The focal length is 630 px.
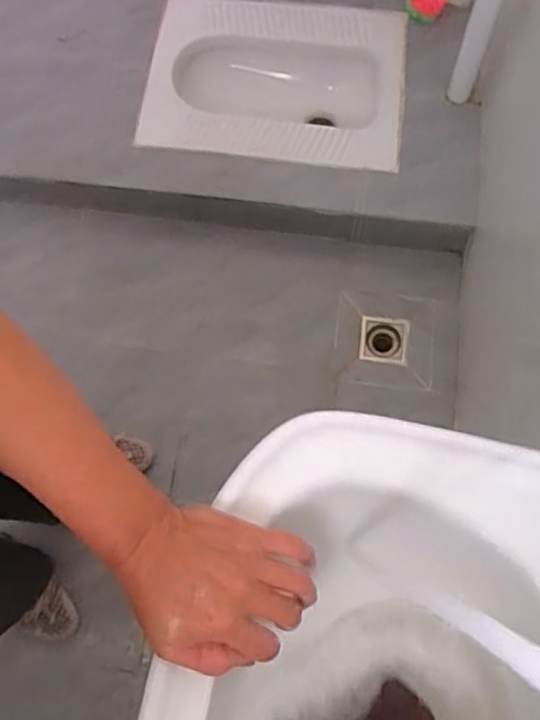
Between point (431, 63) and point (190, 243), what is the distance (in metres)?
0.68

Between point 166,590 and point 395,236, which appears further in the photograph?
point 395,236

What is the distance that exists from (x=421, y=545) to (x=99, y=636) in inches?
35.06

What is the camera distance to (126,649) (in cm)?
117.2

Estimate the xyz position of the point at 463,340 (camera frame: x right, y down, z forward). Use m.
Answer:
(0.417, -0.043, 1.339)

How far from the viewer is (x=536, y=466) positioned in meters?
0.47

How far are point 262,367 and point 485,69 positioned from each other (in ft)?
2.72

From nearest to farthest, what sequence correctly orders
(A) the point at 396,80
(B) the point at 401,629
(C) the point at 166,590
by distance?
(C) the point at 166,590
(B) the point at 401,629
(A) the point at 396,80

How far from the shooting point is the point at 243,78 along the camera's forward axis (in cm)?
157.4

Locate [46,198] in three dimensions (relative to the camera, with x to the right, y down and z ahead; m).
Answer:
(-0.516, -0.376, 1.472)

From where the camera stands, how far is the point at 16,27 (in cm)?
164.5

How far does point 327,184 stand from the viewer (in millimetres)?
1342

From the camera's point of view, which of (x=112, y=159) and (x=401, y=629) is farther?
(x=112, y=159)

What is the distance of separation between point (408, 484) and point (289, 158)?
1.04 m

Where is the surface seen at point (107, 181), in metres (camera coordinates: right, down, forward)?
(-0.359, -0.400, 1.408)

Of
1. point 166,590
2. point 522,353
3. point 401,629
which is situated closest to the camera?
point 166,590

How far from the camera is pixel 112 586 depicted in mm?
1189

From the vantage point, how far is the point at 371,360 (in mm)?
1352

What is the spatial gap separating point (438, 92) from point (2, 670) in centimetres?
147.2

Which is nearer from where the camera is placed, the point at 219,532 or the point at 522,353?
the point at 219,532

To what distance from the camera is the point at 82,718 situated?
1167mm

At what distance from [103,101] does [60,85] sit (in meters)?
0.13

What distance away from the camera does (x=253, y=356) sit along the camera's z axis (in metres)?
1.37
